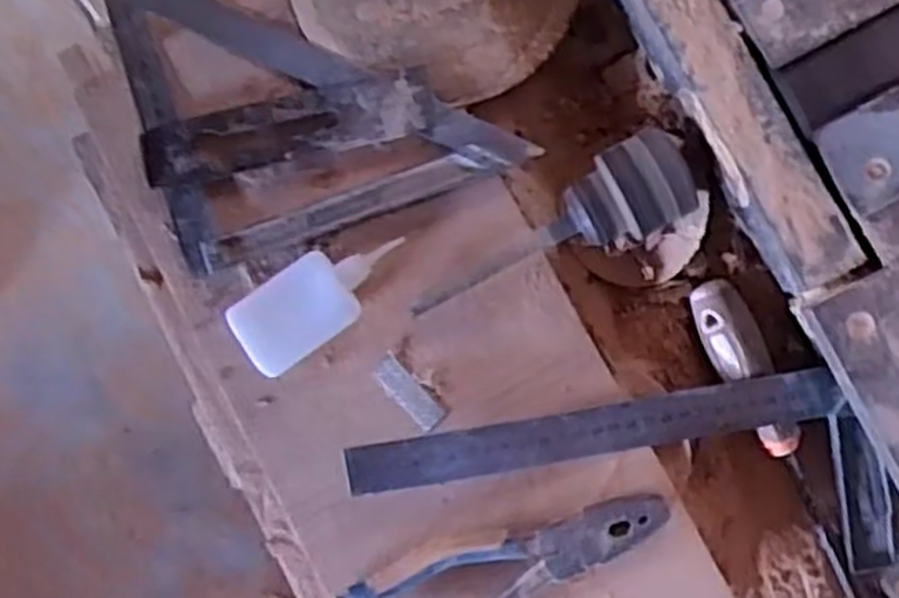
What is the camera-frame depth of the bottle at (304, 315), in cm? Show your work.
Opposite edges: (243, 351), (403, 237)
Real span parallel to the image plane ≈ 11.0 cm
Span in pixels = √((403 - 243)² + (351 - 237)²) = 196 px
Focal length ≈ 890 px
Distance from the camera = focal length × real span / span in pixels = 890 × 11.0 / 196 = 49.9 cm
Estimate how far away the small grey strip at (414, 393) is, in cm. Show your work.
Opposite edges: (379, 363), (439, 424)
Real span parallel to the image plane ≈ 4.9 cm
Span in pixels = √((439 - 379)² + (424 - 363)²) = 86 px
Distance from the camera = focal length × real span / span in pixels = 890 × 4.9 / 86 = 50.7 cm
